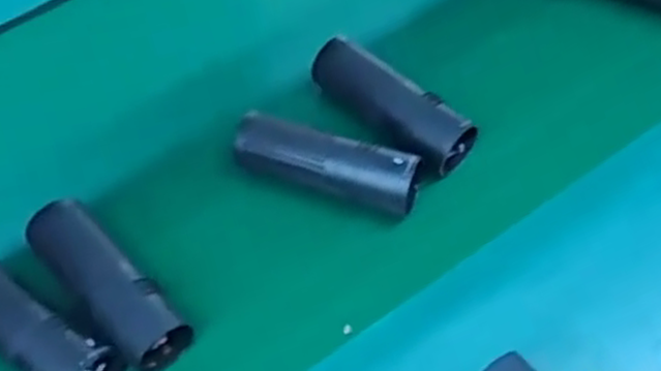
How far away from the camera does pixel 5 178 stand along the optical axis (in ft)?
3.041

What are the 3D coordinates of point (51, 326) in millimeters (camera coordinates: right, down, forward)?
(-215, 109, 609)

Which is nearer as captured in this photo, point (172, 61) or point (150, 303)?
point (150, 303)

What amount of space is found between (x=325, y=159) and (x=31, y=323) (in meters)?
0.266

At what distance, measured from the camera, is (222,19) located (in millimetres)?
1086

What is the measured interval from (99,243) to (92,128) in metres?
0.400

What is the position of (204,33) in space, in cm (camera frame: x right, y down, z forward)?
(-17.5, -21.3, 108.0)

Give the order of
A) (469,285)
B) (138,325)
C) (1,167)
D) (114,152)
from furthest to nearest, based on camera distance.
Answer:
(114,152) > (1,167) > (469,285) > (138,325)

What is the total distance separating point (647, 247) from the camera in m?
0.659

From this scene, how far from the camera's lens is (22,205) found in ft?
3.082

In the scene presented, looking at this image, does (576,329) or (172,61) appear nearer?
(576,329)

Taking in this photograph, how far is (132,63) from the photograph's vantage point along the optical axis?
3.393 ft

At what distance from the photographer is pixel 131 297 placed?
2.017 feet

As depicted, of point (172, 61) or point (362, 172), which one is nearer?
point (362, 172)

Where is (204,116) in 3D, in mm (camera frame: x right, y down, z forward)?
(-178, -98, 1096)

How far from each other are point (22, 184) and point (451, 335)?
560mm

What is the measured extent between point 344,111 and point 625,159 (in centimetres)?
27.0

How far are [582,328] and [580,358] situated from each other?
27mm

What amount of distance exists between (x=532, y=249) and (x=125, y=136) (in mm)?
586

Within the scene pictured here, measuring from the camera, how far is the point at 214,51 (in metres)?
1.094

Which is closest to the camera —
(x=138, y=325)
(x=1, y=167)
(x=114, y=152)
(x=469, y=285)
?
(x=138, y=325)

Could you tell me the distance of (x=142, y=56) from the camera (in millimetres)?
1040

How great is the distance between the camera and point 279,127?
2.210 ft
